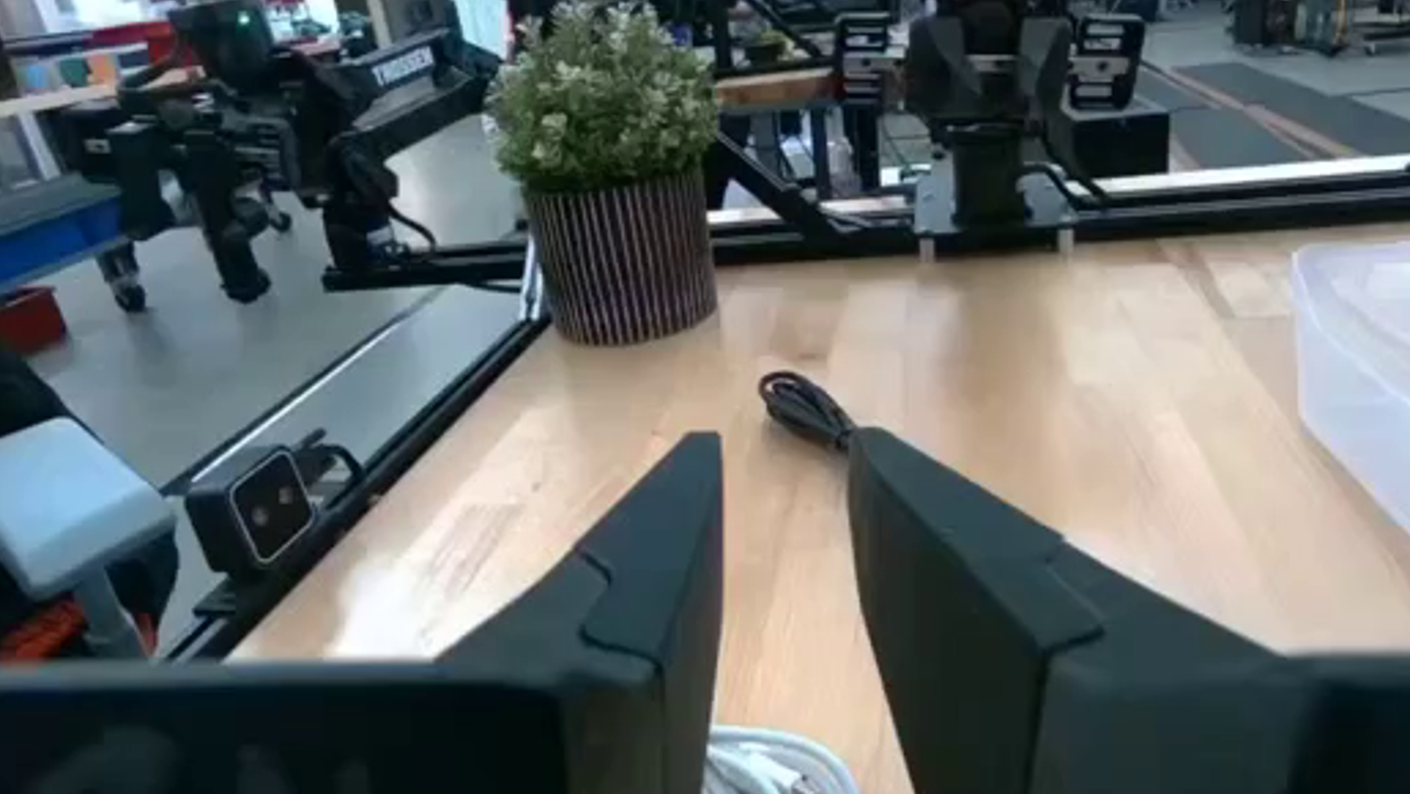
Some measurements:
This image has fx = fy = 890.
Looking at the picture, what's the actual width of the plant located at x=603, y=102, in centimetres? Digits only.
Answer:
14.4
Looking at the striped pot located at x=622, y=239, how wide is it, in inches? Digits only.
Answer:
4.6
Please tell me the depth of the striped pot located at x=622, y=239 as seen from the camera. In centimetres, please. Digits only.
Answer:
59.2
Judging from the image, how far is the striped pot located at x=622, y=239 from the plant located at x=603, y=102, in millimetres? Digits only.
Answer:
90
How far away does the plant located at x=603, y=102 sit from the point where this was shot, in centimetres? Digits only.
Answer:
56.3
